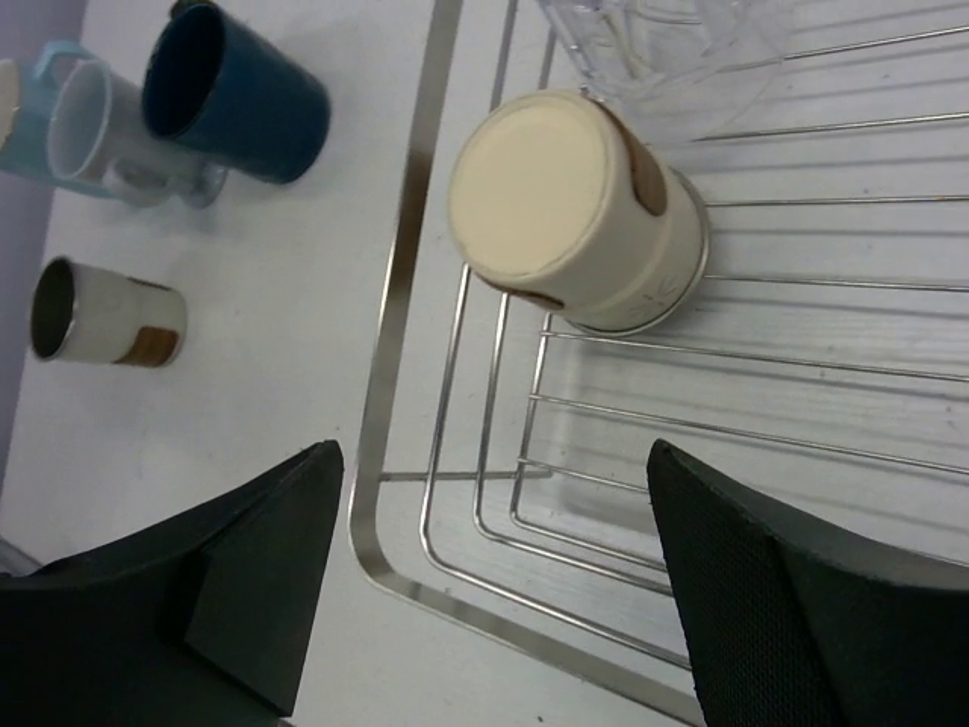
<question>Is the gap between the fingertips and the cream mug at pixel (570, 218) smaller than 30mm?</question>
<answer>No</answer>
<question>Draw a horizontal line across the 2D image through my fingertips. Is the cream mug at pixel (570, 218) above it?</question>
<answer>Yes</answer>
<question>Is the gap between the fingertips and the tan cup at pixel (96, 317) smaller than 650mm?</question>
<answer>Yes</answer>
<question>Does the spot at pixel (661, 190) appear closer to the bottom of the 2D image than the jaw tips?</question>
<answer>No</answer>
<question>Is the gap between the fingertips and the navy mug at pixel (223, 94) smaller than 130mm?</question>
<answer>No</answer>
